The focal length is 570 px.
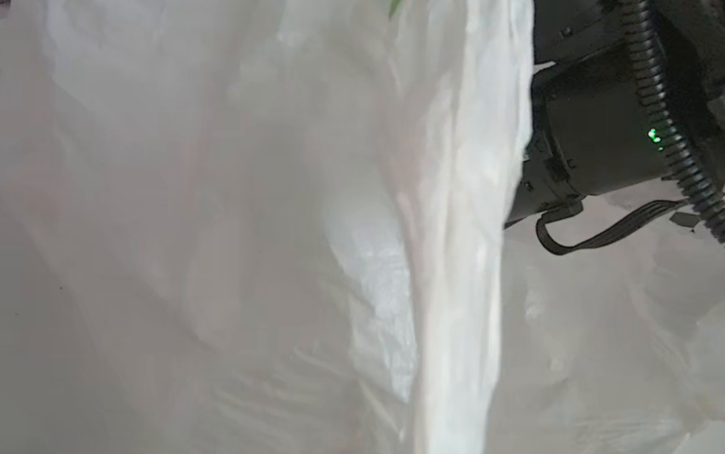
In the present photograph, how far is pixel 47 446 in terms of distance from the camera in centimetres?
30.2

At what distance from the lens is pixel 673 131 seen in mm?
171

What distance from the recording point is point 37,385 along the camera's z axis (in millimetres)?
317

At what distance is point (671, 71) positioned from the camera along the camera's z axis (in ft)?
0.564

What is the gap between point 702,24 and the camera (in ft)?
0.521

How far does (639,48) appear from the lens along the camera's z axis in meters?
0.164
